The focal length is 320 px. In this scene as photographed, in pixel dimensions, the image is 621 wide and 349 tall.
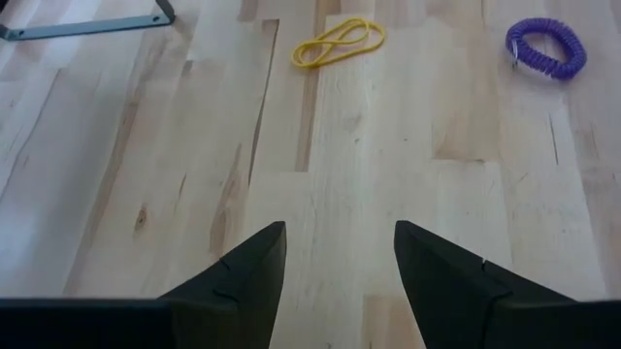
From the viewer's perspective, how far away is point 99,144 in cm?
27.5

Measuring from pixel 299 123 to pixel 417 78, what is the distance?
0.324ft

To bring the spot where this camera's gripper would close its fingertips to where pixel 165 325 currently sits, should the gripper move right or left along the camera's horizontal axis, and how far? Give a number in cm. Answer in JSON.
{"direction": "left", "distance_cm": 2.7}

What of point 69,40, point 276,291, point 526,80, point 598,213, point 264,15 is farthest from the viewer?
point 69,40

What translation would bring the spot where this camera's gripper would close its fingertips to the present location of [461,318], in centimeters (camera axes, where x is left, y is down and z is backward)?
(-2.2, 1.2, 4.1)

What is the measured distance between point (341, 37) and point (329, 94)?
0.195 ft

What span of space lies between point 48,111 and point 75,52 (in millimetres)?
71

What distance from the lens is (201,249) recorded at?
0.732 feet

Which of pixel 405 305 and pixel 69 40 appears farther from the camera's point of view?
pixel 69 40

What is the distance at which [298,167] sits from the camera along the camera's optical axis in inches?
9.20

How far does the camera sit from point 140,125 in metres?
0.275

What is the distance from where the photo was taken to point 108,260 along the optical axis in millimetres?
233

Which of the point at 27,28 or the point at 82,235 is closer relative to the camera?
the point at 82,235

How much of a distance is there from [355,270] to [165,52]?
0.269 metres

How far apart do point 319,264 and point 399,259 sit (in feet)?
0.362

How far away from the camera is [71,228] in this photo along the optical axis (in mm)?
249

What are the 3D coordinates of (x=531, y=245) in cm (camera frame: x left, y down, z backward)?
(-13.1, 4.1, -18.7)

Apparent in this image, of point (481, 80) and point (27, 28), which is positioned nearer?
point (481, 80)

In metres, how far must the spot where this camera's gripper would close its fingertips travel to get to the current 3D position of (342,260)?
0.101

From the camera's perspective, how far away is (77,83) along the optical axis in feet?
1.012

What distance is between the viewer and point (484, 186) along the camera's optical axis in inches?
8.07

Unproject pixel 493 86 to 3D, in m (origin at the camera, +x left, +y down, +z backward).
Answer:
(-0.133, -0.067, -0.230)

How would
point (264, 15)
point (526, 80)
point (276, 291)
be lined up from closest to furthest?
point (276, 291), point (526, 80), point (264, 15)

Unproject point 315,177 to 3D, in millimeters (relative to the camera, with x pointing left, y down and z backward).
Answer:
(-2, 1, -228)

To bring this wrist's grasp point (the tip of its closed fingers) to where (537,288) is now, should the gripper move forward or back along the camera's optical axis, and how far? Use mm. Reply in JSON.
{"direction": "back", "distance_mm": 47}

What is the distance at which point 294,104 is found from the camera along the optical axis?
0.255 meters

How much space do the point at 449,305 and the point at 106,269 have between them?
9.67 inches
